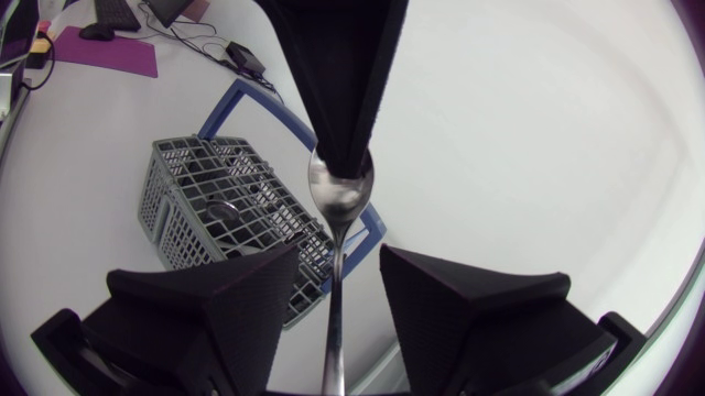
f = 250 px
Q1. Length of the straight line joining the spot at pixel <382, 387> and the spot at pixel <436, 178>, in centimeters? Leave out the unit.
A1. 57

Q2. I want the one farther from the camera, the spot at pixel <436, 178> or the spot at pixel <280, 380>.
A2. spot at pixel <436, 178>

Q3. The spot at pixel <320, 224> vs the spot at pixel <327, 96>: how much deeper into the scene is the first, in centimeters? Leave out the unit.
A3. 23

Q4. Estimate, in the real 3D scene, the distance from the spot at pixel <280, 380> to the spot at pixel <375, 339>. I need it in centimeters. Leave out the unit.
A4. 21

Q5. How do the spot at pixel <433, 299> and the spot at pixel <382, 387> compare, which is closer to the camera?
A5. spot at pixel <433, 299>

Q6. Find the distance between the spot at pixel <375, 339> and the camera. I need it in centimeters. Leave out the unit.
A6. 38

